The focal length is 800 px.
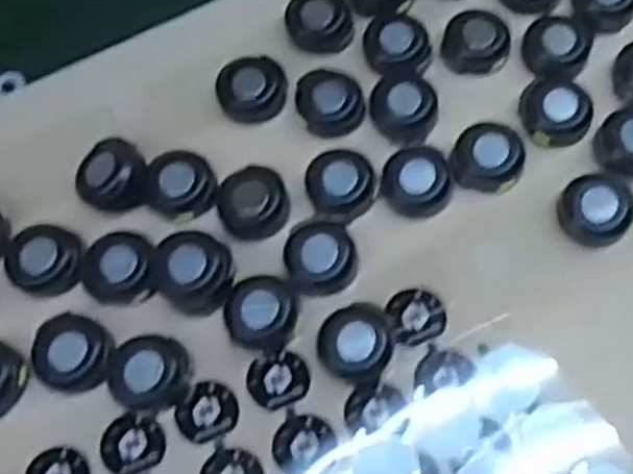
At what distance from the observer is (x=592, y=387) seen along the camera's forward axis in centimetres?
30.7

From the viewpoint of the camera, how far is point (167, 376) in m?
0.309

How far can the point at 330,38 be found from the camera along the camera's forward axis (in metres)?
0.357

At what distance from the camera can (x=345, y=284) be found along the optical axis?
12.62 inches

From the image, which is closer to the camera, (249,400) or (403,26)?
(249,400)

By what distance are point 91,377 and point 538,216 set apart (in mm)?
186

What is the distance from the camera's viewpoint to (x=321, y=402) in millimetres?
311

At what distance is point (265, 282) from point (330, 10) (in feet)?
0.413

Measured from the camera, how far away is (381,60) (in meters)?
0.350

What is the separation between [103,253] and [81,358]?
41mm

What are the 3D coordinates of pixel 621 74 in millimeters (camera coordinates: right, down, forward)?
(133, -71, 336)

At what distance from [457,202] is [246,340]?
0.102 metres

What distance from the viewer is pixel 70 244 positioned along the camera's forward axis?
0.334 metres

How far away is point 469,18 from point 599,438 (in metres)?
0.183

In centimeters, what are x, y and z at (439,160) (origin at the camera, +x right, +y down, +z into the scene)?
(5.1, -3.1, 32.7)

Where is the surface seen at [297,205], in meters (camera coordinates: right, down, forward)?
(-0.007, -0.013, 0.337)

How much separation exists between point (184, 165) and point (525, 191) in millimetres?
142

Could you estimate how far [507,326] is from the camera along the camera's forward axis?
310mm

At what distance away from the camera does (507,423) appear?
11.72 inches

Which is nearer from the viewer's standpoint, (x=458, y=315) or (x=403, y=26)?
(x=458, y=315)
